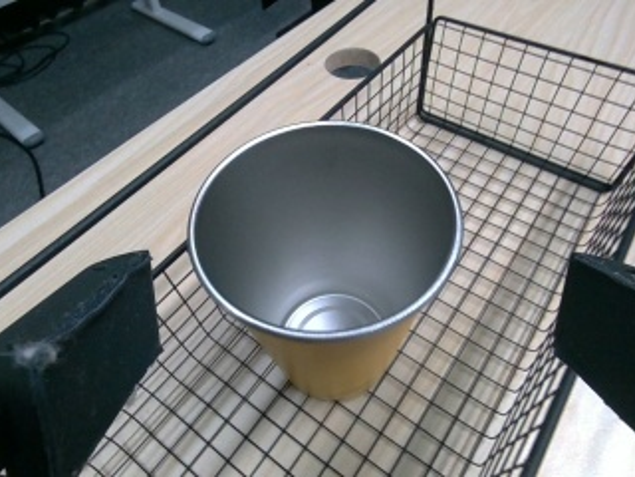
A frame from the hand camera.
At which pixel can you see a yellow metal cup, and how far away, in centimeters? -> <328, 265>, 22.7 cm
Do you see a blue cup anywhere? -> No
